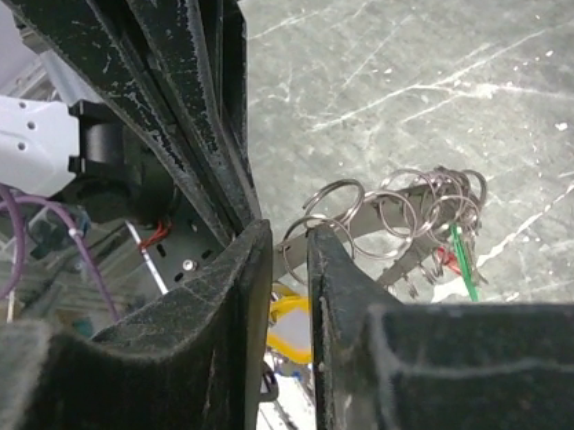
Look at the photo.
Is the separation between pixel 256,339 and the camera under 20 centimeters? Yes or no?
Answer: Yes
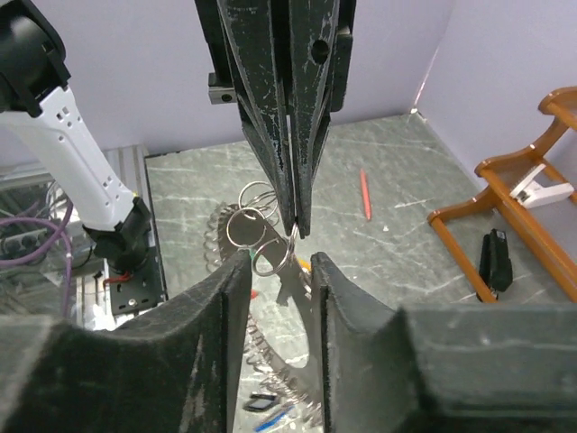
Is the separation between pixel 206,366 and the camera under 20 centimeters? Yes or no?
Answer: Yes
